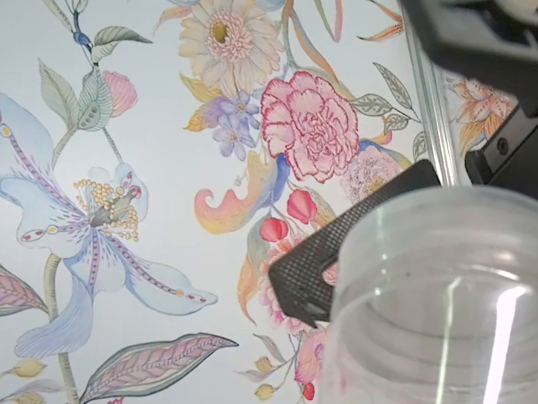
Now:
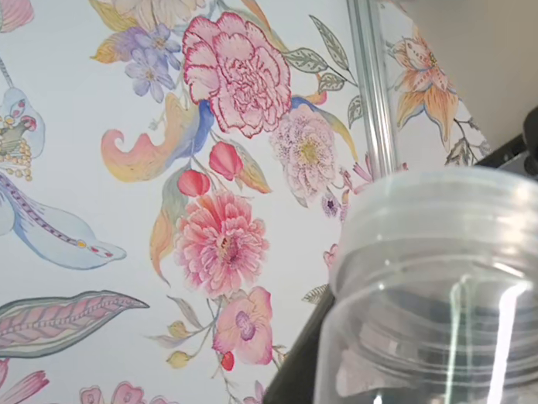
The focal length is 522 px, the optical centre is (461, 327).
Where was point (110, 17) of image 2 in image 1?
[199, 91]
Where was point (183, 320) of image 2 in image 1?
[268, 355]
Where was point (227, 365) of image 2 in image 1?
[309, 395]
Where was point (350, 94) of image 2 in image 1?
[414, 131]
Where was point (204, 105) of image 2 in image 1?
[281, 157]
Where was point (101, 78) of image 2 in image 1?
[192, 145]
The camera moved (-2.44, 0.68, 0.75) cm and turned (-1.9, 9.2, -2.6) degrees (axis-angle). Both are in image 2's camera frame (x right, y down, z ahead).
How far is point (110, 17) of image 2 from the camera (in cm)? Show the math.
In image 1: (199, 91)
Lens distortion: small, but non-square pixels can throw off triangulation
Depth ≈ 56.1 cm
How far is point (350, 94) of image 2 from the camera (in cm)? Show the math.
In image 1: (414, 131)
Lens distortion: small, but non-square pixels can throw off triangulation
Depth ≈ 86.9 cm
